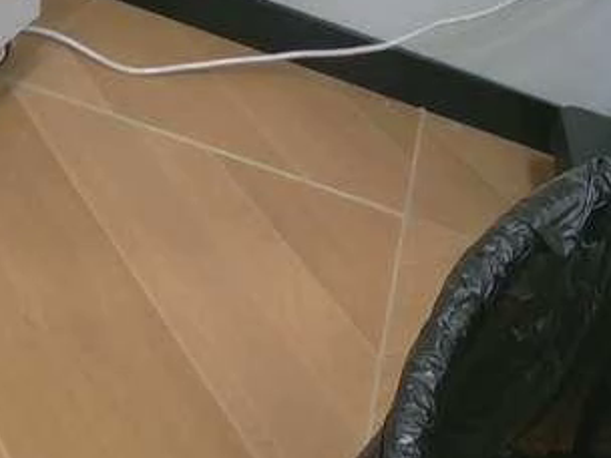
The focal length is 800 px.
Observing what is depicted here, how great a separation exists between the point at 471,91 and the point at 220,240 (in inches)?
16.02

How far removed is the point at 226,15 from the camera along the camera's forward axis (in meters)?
0.944

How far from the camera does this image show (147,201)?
694 millimetres

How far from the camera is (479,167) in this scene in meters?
0.890

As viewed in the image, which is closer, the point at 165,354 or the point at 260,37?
the point at 165,354

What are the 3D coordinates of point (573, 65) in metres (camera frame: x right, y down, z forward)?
(0.302, -0.184, 0.895)

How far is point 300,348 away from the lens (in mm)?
604

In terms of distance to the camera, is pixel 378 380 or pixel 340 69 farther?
pixel 340 69

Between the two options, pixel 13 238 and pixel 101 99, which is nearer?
pixel 13 238

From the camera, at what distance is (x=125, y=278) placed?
61.4cm

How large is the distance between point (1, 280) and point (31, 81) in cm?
28.0

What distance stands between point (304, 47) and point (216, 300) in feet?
1.394

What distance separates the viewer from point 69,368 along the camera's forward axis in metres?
0.533

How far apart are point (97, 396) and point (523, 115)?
623 mm

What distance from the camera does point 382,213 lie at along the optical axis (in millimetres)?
771

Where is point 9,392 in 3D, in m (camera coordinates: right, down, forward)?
(-0.189, 0.105, 0.504)

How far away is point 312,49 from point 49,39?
28.9 centimetres

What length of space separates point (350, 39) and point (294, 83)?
0.273 ft

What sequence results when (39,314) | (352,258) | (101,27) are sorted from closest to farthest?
(39,314) → (352,258) → (101,27)

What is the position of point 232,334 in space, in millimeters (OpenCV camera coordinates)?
(-55, 80, 597)

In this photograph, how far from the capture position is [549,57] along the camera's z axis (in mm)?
897

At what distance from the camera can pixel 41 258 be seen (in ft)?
1.988

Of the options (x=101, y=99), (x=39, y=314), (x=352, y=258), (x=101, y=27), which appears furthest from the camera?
(x=101, y=27)
